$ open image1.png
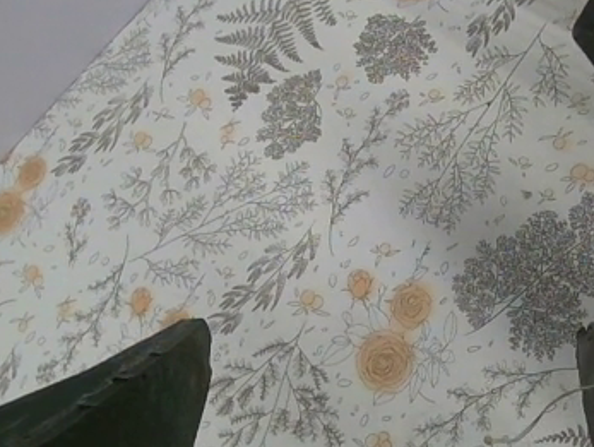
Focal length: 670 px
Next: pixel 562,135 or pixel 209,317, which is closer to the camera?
pixel 562,135

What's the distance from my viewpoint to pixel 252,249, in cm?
~49.7cm

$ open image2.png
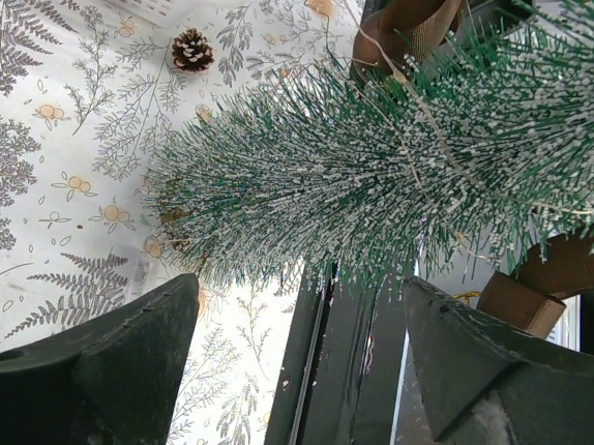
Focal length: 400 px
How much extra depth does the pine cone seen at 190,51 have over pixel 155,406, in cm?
~26.7cm

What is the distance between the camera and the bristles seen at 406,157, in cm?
~13.8cm

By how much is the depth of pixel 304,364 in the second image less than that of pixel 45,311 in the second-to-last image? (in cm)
13.7cm

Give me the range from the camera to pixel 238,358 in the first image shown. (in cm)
~47.7cm

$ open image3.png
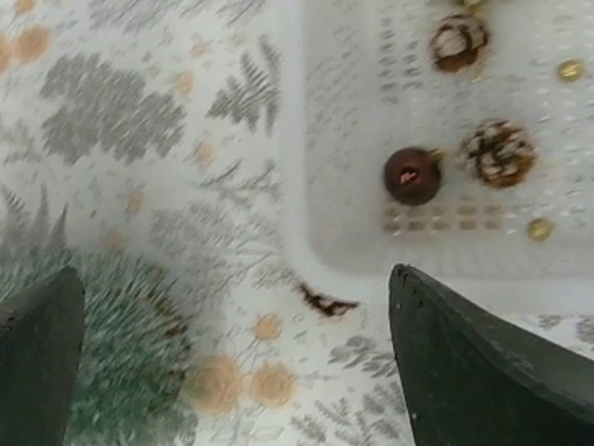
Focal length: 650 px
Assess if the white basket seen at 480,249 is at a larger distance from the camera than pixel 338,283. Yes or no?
yes

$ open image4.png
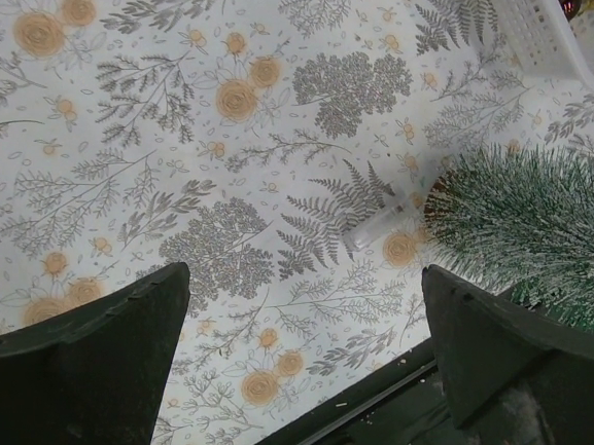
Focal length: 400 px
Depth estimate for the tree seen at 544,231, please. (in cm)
~26.2cm

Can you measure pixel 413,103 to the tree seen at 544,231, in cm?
~22.5cm

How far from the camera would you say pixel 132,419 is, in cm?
~10.4cm

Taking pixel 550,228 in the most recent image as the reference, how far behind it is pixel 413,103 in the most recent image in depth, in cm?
~17.7cm

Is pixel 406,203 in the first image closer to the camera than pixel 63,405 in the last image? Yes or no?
no

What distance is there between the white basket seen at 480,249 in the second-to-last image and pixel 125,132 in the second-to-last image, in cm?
~26.8cm

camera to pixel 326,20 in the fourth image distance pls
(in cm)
~41.0cm

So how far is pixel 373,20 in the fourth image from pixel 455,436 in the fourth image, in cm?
~49.5cm

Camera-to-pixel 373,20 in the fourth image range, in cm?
~41.9cm

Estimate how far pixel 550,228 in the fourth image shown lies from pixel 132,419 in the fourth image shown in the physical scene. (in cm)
~26.6cm

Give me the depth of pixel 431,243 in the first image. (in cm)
~44.4cm

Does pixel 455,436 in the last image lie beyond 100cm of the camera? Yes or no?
no

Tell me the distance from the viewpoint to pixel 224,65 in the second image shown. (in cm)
~42.6cm

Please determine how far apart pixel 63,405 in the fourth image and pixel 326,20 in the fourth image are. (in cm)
~42.0cm

